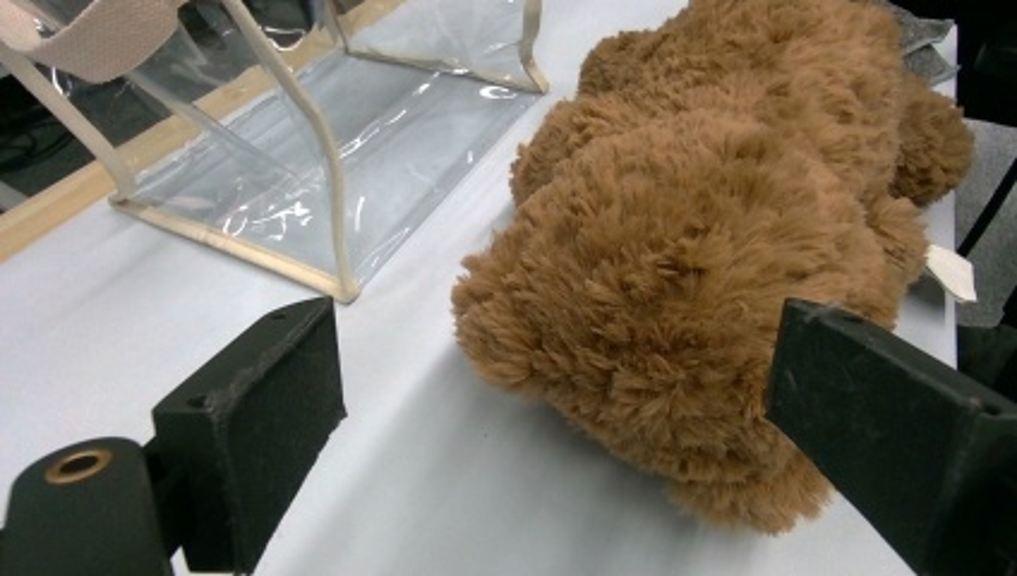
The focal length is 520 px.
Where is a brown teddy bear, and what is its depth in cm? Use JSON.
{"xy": [725, 181], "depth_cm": 14.6}
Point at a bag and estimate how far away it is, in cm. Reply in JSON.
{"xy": [380, 102], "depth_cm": 42.4}
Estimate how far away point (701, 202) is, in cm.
14.5
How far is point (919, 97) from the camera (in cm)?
28.9
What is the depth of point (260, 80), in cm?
45.9
